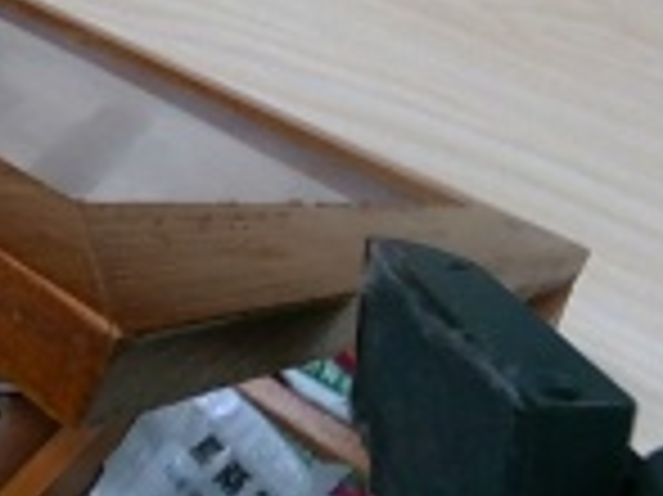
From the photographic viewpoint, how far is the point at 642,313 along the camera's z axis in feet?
1.024

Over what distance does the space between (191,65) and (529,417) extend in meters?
0.316

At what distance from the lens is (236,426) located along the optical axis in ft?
0.721

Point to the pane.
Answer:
(6, 87)

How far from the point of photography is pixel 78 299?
68 mm

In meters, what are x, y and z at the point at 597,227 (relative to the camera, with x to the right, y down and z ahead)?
(0.079, -0.006, 0.332)

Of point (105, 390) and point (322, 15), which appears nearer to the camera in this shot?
point (105, 390)

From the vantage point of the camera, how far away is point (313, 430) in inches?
8.57

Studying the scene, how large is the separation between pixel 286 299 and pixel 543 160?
0.271 metres

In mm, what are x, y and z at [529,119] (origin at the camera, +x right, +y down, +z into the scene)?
(65, -44, 363)

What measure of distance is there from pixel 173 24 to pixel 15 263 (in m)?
0.335

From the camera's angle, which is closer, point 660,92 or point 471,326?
point 471,326

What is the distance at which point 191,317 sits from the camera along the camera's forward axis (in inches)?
2.98

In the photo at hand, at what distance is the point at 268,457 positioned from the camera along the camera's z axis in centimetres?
21.9

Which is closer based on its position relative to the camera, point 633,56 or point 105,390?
point 105,390

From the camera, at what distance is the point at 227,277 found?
90 millimetres

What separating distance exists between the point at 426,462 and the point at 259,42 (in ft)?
1.027

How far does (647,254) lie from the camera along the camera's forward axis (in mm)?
326
